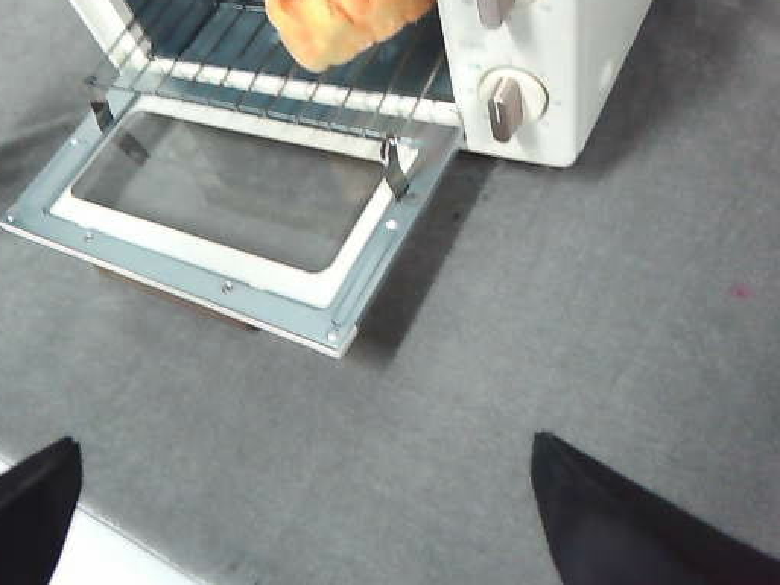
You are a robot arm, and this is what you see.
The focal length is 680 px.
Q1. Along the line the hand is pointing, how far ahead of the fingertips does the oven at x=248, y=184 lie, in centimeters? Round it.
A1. 39

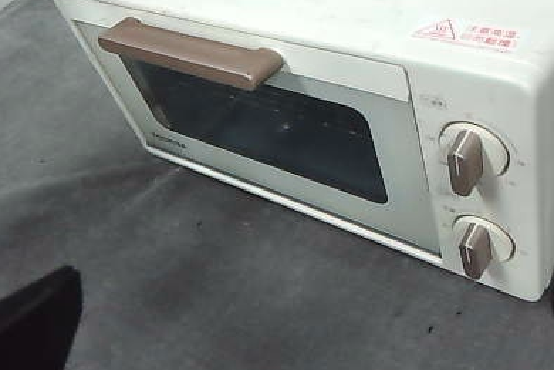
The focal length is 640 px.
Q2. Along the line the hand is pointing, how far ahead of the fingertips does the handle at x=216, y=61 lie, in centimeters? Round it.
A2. 25

